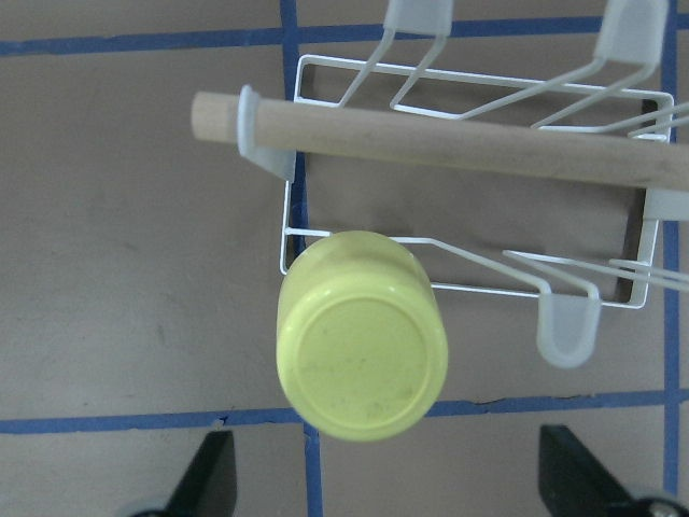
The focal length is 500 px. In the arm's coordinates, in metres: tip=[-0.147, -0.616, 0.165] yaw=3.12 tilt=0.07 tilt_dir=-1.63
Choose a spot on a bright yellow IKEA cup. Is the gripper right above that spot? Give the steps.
Bright yellow IKEA cup: pixel (362, 341)
Spot straight below the gripper: (383, 438)
Gap right in the picture: about -0.007 m
Gap up in the picture: about 0.032 m
Picture right, in the arm's axes = (cos(yaw), sin(yaw)) = (cos(3.12), sin(3.12)) = (-1.000, 0.022)
Picture up, in the arm's axes = (-sin(yaw), cos(yaw)) = (-0.022, -1.000)
Move = gap right * picture right + gap up * picture up = -0.007 * (-1.000, 0.022) + 0.032 * (-0.022, -1.000) = (0.006, -0.032) m
Goal = tip + move = (-0.147, -0.616) + (0.006, -0.032) = (-0.141, -0.648) m
Distance to move = sqrt(0.006^2 + (-0.032)^2) = 0.033 m
Lined up (within 0.02 m)? 0.033 >= 0.02, so no
